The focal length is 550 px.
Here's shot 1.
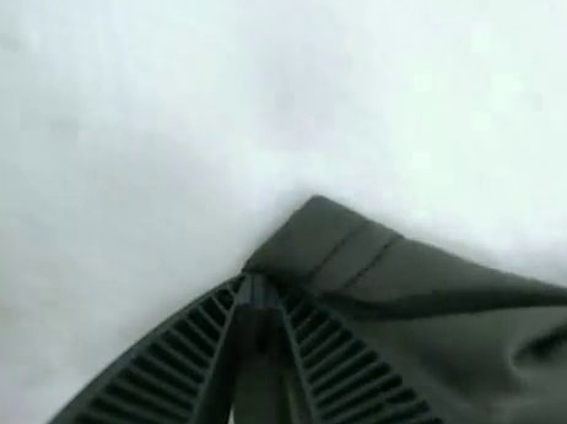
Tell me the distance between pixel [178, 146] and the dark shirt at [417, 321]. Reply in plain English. distance from pixel [178, 146] to the dark shirt at [417, 321] is roughly 6.8 centimetres
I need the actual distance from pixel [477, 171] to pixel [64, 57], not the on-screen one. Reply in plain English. The real-world distance between pixel [477, 171] and pixel [64, 57] is approximately 9.5 centimetres.
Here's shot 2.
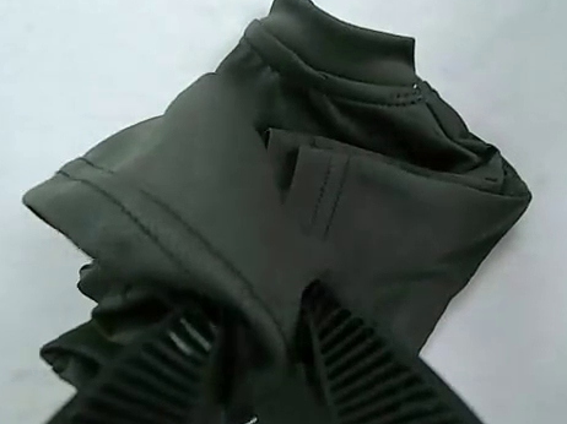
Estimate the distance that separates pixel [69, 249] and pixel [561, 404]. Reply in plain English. The distance from pixel [69, 249] to pixel [561, 404] is 23.3 centimetres.
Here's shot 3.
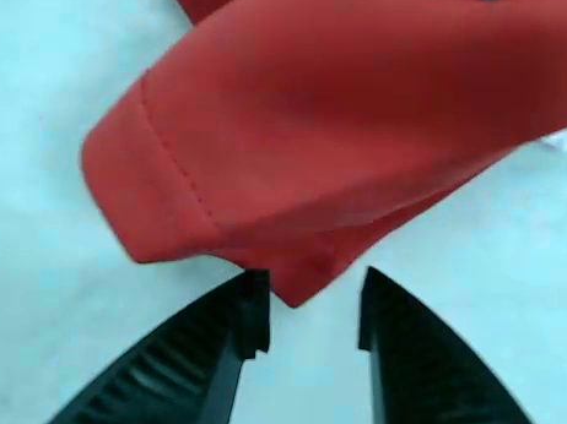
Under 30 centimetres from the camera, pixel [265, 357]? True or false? True
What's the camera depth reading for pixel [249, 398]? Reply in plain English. Measured from the camera, pixel [249, 398] is 16.4 centimetres away.
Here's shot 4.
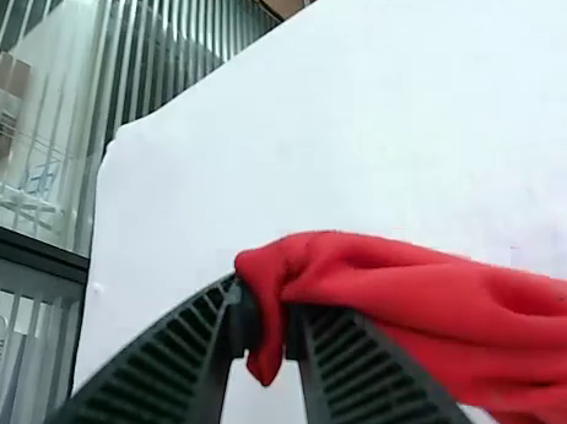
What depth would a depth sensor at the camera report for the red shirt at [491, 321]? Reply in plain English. The distance between the lens and the red shirt at [491, 321] is 12.3 centimetres.
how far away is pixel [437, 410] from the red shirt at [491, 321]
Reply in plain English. Taking depth into account, the red shirt at [491, 321] and pixel [437, 410] are 4.3 centimetres apart.
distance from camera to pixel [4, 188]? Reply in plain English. The range from the camera to pixel [4, 188] is 71.1 centimetres.
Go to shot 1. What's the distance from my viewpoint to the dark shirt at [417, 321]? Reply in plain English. Along the camera's viewing axis, the dark shirt at [417, 321] is 12.7 centimetres out.
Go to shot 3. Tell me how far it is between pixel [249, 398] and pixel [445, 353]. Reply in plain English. Between pixel [249, 398] and pixel [445, 353], the distance is 8.0 centimetres.
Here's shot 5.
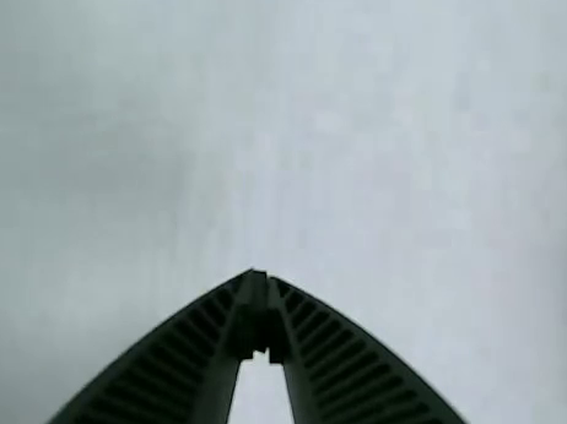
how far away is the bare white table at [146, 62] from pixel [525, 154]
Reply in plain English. In the real scene, pixel [525, 154] and the bare white table at [146, 62] are separated by 13.1 centimetres, point to point.
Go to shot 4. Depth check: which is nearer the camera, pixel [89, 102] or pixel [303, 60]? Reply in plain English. Measured from the camera, the closer of pixel [89, 102] and pixel [303, 60] is pixel [303, 60].
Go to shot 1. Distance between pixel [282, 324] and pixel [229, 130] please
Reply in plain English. Pixel [282, 324] and pixel [229, 130] are 4.5 centimetres apart.
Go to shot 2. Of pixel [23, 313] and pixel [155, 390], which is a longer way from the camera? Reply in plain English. Given pixel [23, 313] and pixel [155, 390], the farther one from the lens is pixel [23, 313].
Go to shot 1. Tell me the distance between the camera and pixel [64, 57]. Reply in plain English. Measured from the camera, pixel [64, 57] is 12.5 centimetres away.
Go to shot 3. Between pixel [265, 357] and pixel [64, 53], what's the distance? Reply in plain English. Pixel [265, 357] and pixel [64, 53] are 9.4 centimetres apart.
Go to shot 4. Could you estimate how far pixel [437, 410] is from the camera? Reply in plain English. Seen from the camera, pixel [437, 410] lies at a depth of 8.7 centimetres.
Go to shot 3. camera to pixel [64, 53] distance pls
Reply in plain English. The z-distance from the camera to pixel [64, 53] is 12.5 centimetres.
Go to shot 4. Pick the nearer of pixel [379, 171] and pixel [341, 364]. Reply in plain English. Between pixel [379, 171] and pixel [341, 364], the one that comes first in depth is pixel [341, 364].
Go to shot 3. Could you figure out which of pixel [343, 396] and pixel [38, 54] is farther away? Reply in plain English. Of pixel [343, 396] and pixel [38, 54], the one farther from the camera is pixel [343, 396].
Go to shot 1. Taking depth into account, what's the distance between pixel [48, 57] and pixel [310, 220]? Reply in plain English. Taking depth into account, pixel [48, 57] and pixel [310, 220] are 6.9 centimetres apart.
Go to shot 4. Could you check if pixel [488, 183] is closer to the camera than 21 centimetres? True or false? False
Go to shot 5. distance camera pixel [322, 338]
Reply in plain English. In camera coordinates, pixel [322, 338] has a depth of 10.6 centimetres.
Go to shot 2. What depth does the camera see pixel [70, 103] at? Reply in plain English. By my estimate, pixel [70, 103] is 26.2 centimetres from the camera.
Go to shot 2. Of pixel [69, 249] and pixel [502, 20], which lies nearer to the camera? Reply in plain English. Pixel [69, 249] and pixel [502, 20] differ in depth, and the closer of them is pixel [502, 20].
